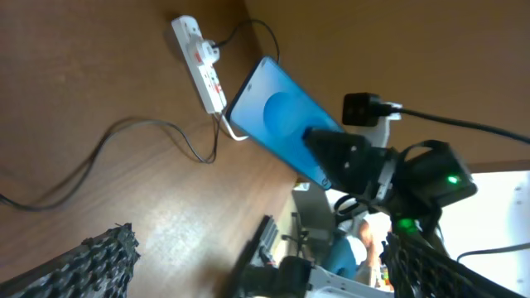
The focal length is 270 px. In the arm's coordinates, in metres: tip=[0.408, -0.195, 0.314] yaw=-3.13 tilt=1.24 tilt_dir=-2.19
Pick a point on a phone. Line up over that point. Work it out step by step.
Phone: pixel (273, 111)
Where the gripper would land: left of the image
Gap right in the image ≈ 0.114 m
Gap up in the image ≈ 0.133 m
Image right, in the arm's axes = (cos(yaw), sin(yaw)) = (cos(-3.13), sin(-3.13)) = (-1.000, -0.012)
Image up, in the arm's axes = (-sin(yaw), cos(yaw)) = (0.012, -1.000)
Move = gap right × image right + gap up × image up = 0.114 × (-1.000, -0.012) + 0.133 × (0.012, -1.000) = (-0.112, -0.134) m
Goal = tip + move = (0.408, -0.195) + (-0.112, -0.134) = (0.296, -0.329) m
Distance to move = √((-0.112)² + (-0.134)²) = 0.175 m
Lined up before moving (within 0.02 m)? 0.175 ≥ 0.02, so no
